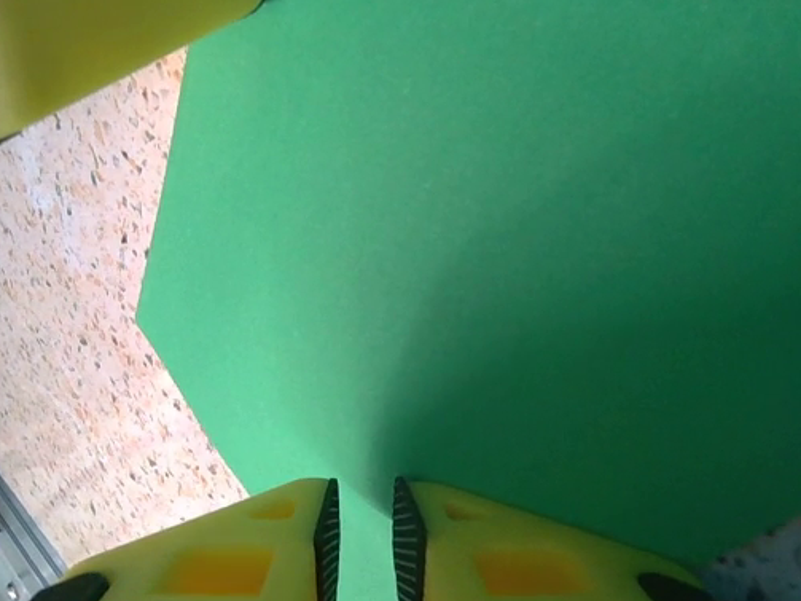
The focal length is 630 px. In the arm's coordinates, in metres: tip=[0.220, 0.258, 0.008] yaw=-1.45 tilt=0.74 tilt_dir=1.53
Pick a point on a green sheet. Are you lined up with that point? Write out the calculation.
Green sheet: pixel (511, 230)
Where the gripper would land if lowered vertically: (388, 495)
Offset right in the picture: about 0.019 m
Offset up in the picture: about 0.045 m
Picture right, in the arm's axes = (cos(yaw), sin(yaw)) = (cos(-1.45), sin(-1.45)) = (0.121, -0.993)
Picture up, in the arm's axes = (-sin(yaw), cos(yaw)) = (0.993, 0.121)
Move = offset right * picture right + offset up * picture up = 0.019 * (0.121, -0.993) + 0.045 * (0.993, 0.121) = (0.047, -0.013) m
New position = tip + move = (0.220, 0.258) + (0.047, -0.013) = (0.267, 0.245) m
Length of the move = sqrt(0.047^2 + (-0.013)^2) = 0.049 m
Lined up (within 0.02 m)? 0.049 >= 0.02, so no
